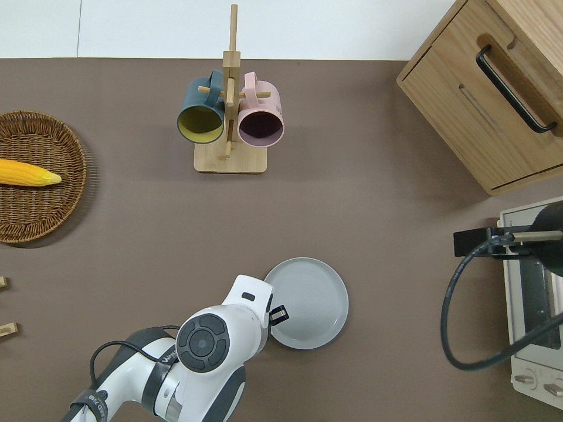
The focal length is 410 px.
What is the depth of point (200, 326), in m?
0.51
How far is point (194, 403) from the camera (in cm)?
51.3
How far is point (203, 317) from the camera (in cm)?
51.6
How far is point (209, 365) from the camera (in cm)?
49.1
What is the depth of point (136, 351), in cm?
56.1
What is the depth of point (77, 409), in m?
0.48
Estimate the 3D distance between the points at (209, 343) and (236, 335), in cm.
3.7
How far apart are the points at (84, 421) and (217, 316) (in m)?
0.19
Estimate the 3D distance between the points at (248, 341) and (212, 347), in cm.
6.9
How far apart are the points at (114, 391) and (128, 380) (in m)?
0.03
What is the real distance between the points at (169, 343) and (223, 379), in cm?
10.4
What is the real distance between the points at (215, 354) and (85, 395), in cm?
16.8
